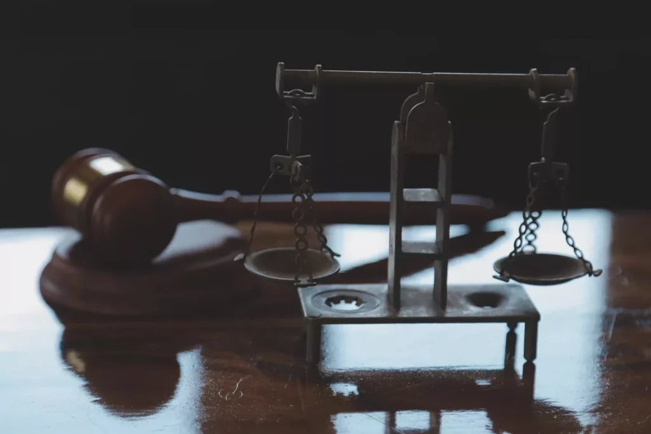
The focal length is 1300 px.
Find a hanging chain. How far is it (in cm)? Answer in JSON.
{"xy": [301, 225], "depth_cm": 56.5}
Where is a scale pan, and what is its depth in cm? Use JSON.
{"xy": [541, 268], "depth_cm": 59.7}
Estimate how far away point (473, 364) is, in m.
0.574
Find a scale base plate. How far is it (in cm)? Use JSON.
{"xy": [417, 309], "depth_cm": 56.9}
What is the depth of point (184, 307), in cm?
62.2
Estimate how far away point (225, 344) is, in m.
0.588
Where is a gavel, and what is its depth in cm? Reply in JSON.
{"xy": [159, 207], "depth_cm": 63.8}
